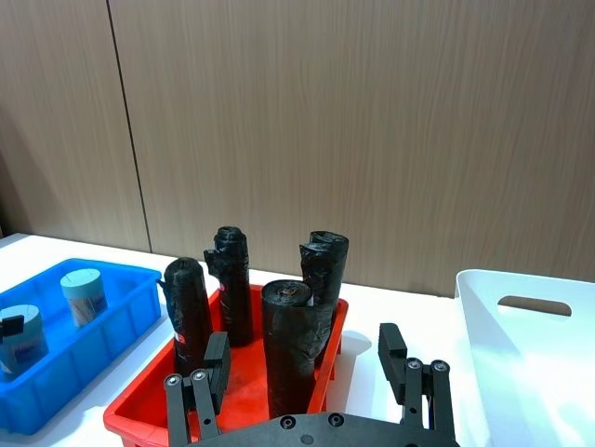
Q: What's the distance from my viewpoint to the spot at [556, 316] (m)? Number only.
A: 0.429
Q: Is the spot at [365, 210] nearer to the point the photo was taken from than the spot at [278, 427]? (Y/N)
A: N
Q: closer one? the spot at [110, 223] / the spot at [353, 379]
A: spot at [353, 379]
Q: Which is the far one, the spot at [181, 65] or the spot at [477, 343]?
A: spot at [181, 65]
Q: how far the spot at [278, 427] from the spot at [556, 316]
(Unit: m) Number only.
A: 0.453
